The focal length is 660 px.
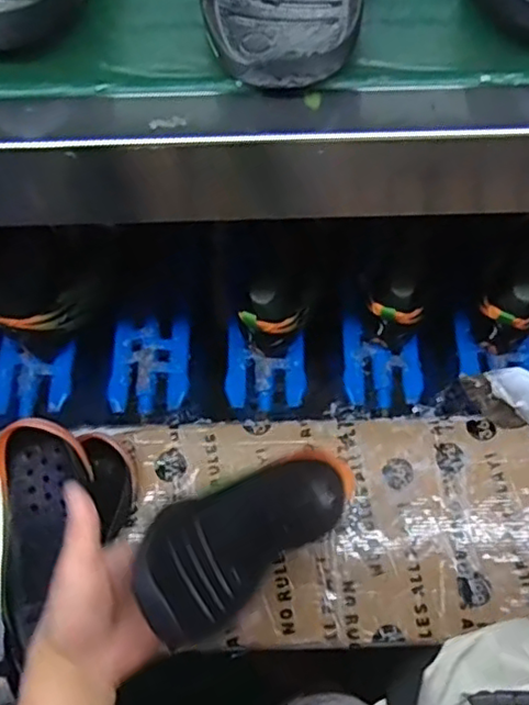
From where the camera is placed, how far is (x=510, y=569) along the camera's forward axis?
65.3 cm

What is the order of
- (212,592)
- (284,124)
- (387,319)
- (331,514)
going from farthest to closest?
(387,319), (331,514), (212,592), (284,124)

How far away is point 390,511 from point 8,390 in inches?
18.68

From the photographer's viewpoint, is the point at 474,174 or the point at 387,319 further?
the point at 474,174

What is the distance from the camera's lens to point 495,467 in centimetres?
70.5

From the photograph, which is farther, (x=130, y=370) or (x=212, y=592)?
(x=130, y=370)

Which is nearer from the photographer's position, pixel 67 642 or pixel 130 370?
pixel 67 642

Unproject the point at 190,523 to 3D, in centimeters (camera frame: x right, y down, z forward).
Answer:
(-5.6, 13.3, 50.7)

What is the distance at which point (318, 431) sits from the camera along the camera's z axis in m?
0.728

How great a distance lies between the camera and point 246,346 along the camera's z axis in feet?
2.697

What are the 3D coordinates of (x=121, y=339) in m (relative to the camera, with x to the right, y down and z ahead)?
(-0.177, -0.012, 0.853)

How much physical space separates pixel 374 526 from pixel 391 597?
7.4cm

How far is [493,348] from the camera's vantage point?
30.89 inches

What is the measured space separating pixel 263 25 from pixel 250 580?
402mm

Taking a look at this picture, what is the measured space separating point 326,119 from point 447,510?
0.436m

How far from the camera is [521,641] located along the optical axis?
41.0 centimetres

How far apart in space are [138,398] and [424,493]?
357 mm

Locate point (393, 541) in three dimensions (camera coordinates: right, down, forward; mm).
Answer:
(137, 202, 674)

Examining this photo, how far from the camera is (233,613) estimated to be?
1.637 feet

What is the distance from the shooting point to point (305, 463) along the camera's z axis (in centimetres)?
62.1

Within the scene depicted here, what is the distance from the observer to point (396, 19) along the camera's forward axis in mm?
452

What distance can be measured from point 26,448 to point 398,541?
0.389 metres

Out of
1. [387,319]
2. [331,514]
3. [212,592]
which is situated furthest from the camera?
[387,319]
